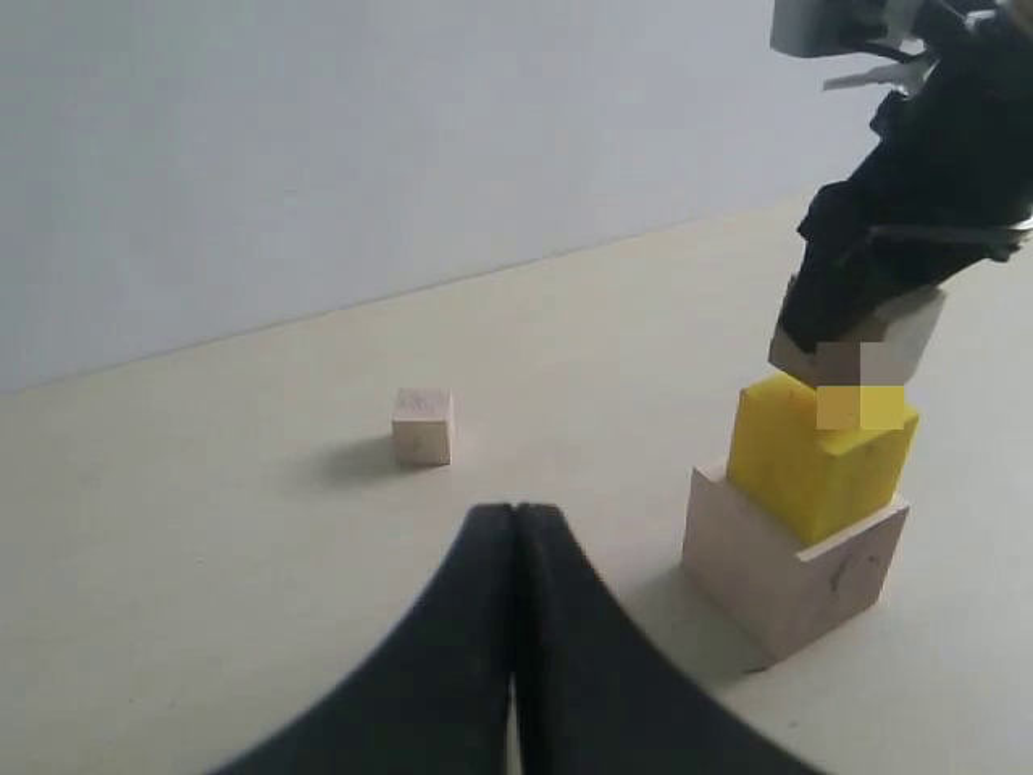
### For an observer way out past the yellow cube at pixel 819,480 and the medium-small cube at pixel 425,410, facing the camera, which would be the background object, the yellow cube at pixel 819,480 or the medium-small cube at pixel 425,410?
The yellow cube

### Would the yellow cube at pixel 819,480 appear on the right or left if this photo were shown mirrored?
Left

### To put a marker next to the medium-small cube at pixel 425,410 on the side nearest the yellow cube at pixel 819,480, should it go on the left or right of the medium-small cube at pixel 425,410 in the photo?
Right

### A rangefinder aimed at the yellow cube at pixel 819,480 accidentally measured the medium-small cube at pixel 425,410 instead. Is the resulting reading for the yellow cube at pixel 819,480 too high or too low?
Too high

